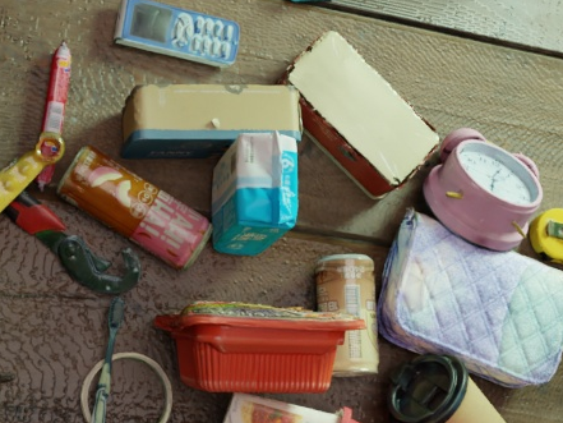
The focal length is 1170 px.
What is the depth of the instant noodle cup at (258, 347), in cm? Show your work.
Edge pixels: (154, 324), (364, 324)
True span ≈ 19.1 cm
Apparent span = 364 - 154 = 210 px
Distance from the camera = focal length × true span / apparent span = 1170 × 19.1 / 210 = 106.4 cm
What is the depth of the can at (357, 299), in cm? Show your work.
Edge pixels: (343, 253), (350, 377)
True span ≈ 12.2 cm
Apparent span = √((350 - 343)² + (377 - 253)²) = 124 px
Distance from the camera = focal length × true span / apparent span = 1170 × 12.2 / 124 = 115.1 cm
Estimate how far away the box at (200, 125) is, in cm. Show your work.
Edge pixels: (122, 120), (301, 120)
True span ≈ 17.5 cm
Apparent span = 301 - 122 = 179 px
Distance from the camera = focal length × true span / apparent span = 1170 × 17.5 / 179 = 114.4 cm
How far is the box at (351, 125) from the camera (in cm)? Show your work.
Edge pixels: (297, 56), (413, 174)
True span ≈ 16.9 cm
Apparent span = √((413 - 297)² + (174 - 56)²) = 165 px
Distance from the camera = focal length × true span / apparent span = 1170 × 16.9 / 165 = 119.8 cm
